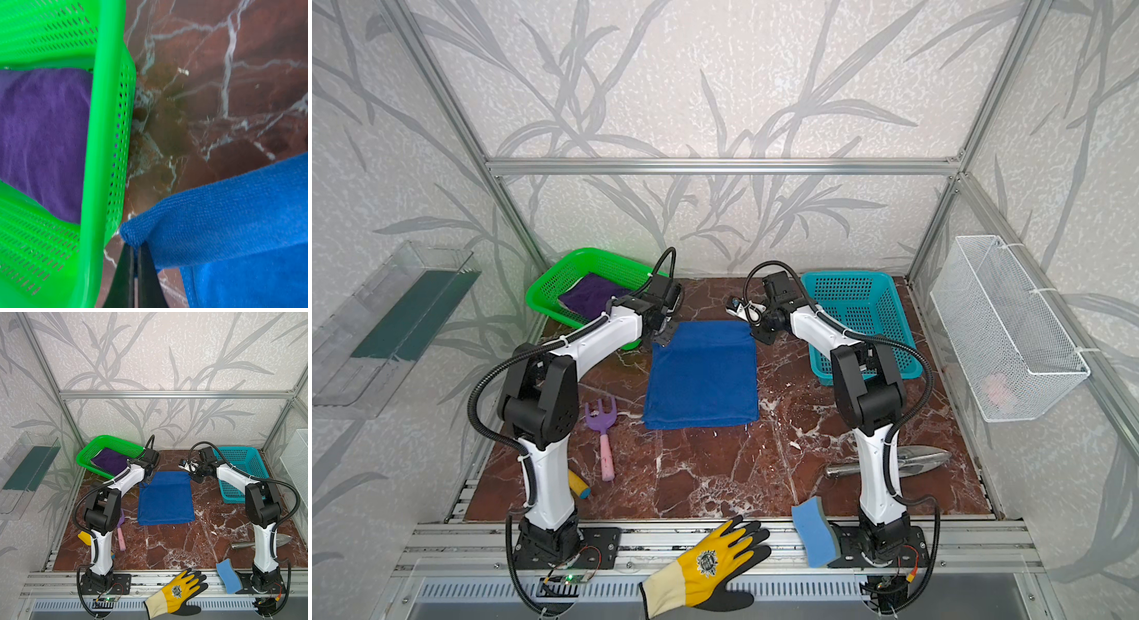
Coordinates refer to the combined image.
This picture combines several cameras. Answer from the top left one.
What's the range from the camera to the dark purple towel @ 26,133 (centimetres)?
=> The depth is 19.6 centimetres.
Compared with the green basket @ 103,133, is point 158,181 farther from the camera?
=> Yes.
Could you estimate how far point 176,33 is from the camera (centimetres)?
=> It's about 17.4 centimetres away.
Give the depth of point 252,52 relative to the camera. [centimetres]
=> Maybe 15.3 centimetres.
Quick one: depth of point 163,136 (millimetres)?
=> I'd estimate 181 millimetres.
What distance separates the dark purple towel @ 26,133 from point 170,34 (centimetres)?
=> 19.4 centimetres or so.
